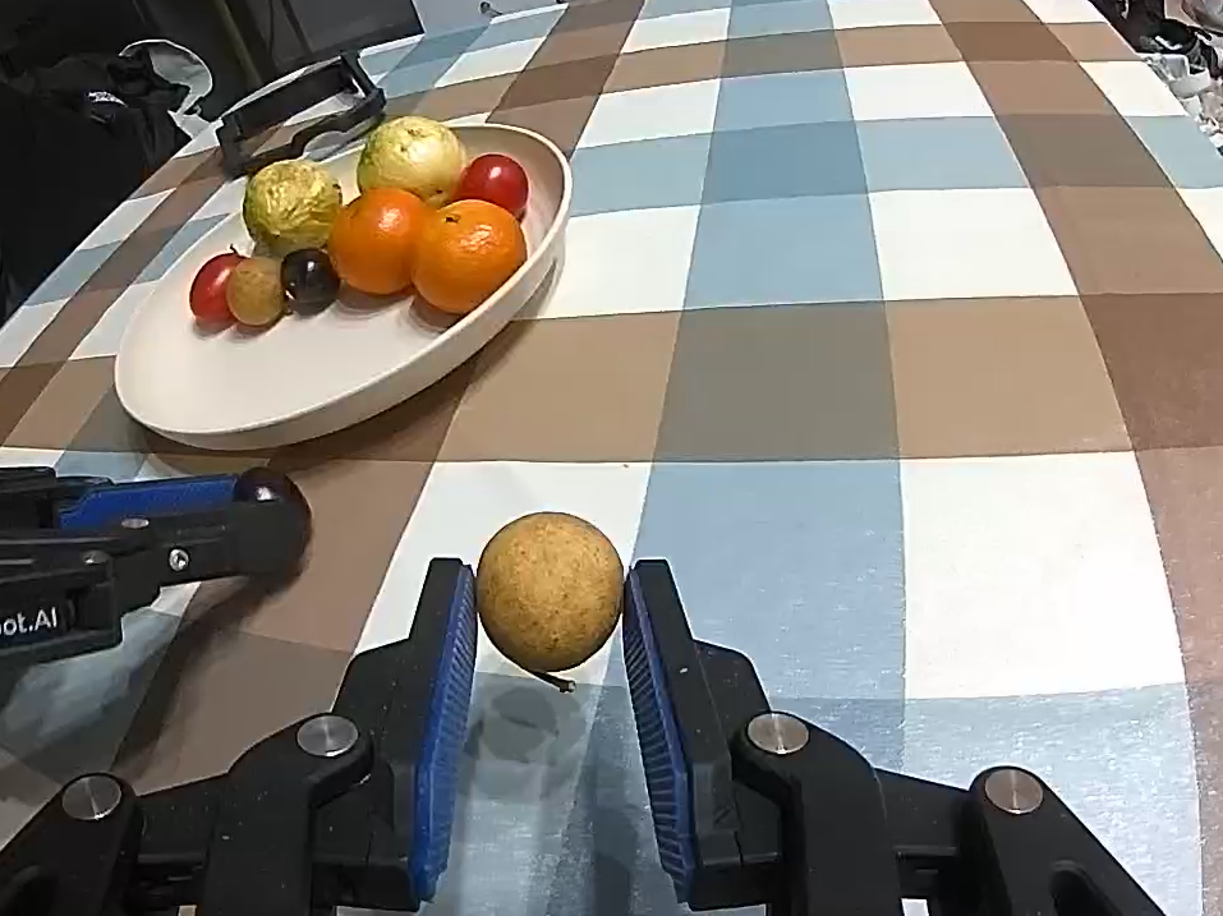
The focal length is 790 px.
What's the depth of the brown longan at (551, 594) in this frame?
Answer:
Roughly 11.6 cm.
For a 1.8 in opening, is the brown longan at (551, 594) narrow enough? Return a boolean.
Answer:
True
